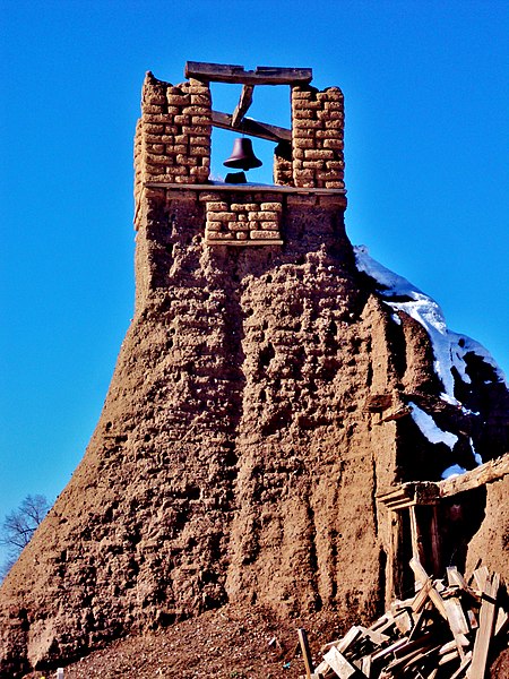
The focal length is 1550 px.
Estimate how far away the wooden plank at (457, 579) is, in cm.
1692.2
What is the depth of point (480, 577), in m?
16.62
